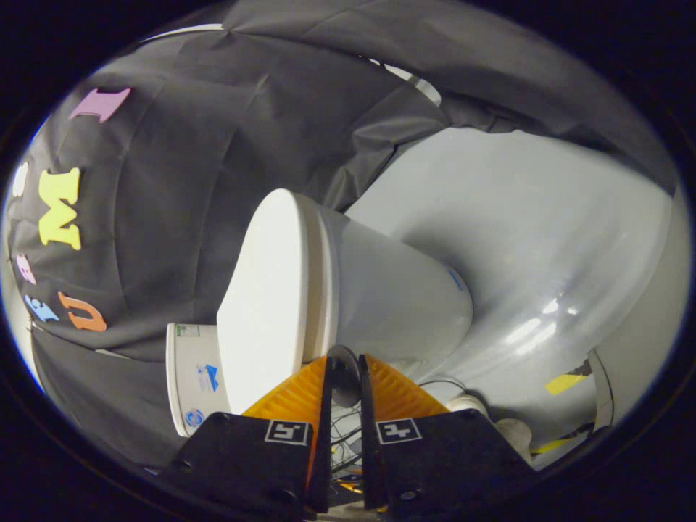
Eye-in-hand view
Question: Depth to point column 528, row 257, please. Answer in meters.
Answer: 0.370 m

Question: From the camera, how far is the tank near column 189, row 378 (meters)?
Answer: 0.387 m

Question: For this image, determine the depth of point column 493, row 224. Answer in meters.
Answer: 0.455 m

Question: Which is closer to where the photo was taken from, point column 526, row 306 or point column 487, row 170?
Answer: point column 526, row 306

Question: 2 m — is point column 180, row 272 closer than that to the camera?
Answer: yes

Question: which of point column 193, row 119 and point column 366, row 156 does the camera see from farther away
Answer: point column 366, row 156

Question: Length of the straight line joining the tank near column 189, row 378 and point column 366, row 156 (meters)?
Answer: 1.045 m

